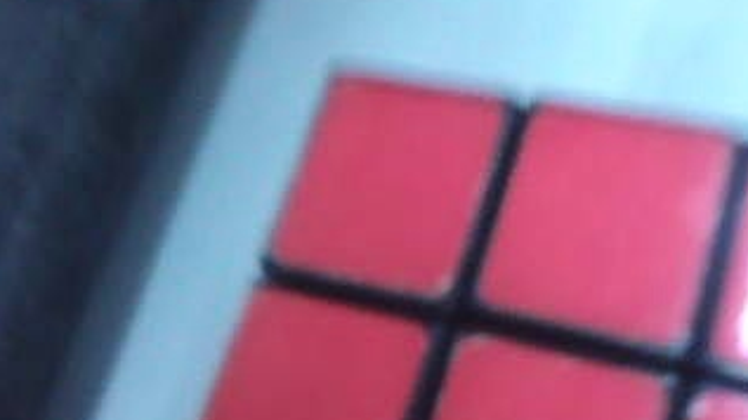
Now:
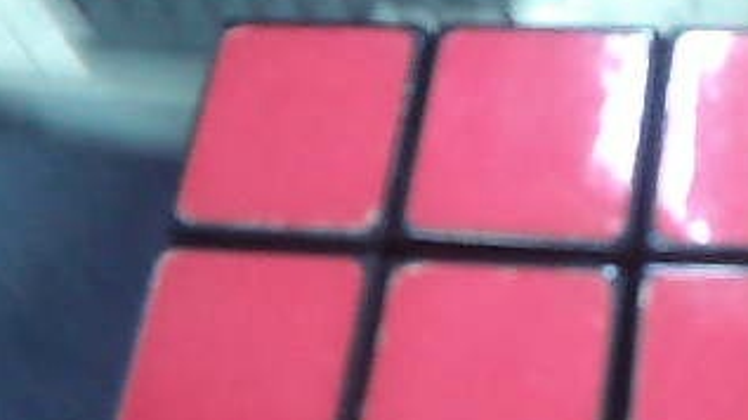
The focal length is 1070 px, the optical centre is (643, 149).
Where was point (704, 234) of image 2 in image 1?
moved
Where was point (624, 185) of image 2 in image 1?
moved
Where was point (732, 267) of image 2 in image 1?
moved
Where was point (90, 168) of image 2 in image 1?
out of view
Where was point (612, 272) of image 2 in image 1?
moved
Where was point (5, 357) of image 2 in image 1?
out of view
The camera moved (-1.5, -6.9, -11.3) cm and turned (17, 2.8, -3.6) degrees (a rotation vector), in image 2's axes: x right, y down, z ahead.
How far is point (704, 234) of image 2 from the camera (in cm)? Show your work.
Match in image 1: it moved, so can't triangulate
Estimated depth ~ 7.6 cm
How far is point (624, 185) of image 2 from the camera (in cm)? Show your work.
Match in image 1: it moved, so can't triangulate
Estimated depth ~ 7.9 cm
